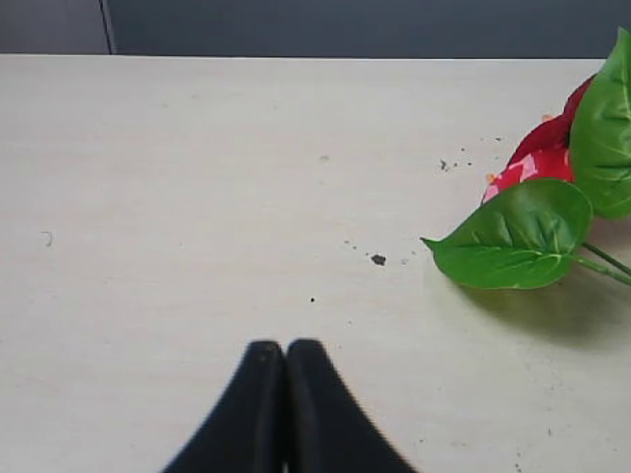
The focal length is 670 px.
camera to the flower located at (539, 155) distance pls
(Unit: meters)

0.390 m.

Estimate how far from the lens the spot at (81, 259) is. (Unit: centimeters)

40.7 cm.

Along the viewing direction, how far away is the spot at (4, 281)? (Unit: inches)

15.3 in.

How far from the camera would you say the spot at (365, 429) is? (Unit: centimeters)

8.7 cm.

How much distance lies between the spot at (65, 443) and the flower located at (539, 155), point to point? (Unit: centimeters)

29.0 cm.

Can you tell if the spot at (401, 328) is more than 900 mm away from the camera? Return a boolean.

False

